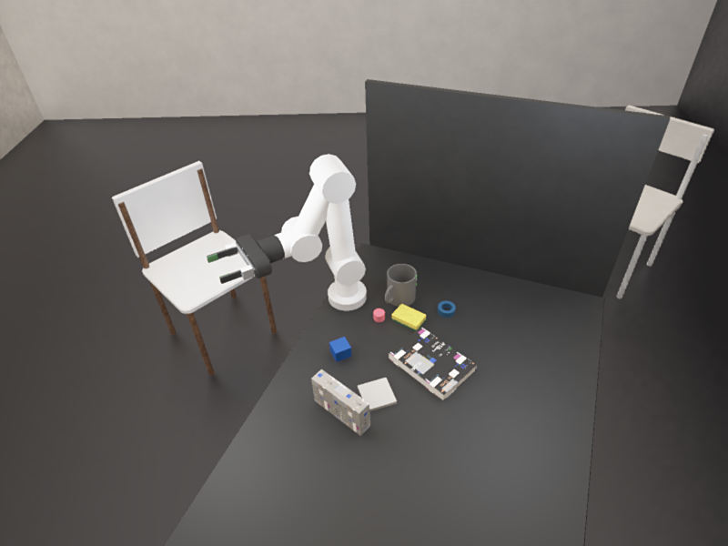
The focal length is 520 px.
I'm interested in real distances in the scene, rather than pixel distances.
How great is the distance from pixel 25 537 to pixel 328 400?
5.024 ft

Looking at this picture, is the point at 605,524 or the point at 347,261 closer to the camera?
the point at 347,261

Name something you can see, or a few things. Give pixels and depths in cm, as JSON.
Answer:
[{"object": "box", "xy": [341, 402], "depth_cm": 124.3}, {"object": "mug", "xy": [400, 289], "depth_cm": 155.9}, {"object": "book", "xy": [432, 363], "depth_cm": 140.1}, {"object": "sponge", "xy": [409, 317], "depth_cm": 153.9}]

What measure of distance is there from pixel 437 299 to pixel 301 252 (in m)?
0.464

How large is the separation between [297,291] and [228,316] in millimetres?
400

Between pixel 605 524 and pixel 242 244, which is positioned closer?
pixel 242 244

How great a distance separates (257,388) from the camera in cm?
244.6

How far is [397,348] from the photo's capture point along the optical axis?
1.446m

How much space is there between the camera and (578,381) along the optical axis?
1.374 m

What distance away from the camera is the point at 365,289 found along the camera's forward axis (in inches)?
63.79

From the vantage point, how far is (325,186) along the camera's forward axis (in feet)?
4.244

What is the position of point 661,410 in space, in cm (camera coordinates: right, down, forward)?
(131.8, 61.1, 228.6)

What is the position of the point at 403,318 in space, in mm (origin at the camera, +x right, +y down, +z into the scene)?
(118, 137, 1534)

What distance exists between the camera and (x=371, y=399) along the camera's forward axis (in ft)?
4.402

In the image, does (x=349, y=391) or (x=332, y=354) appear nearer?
(x=349, y=391)

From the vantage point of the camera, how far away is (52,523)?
6.545ft

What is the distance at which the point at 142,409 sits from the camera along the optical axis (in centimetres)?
237.7

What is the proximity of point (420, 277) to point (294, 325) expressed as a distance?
1.208m
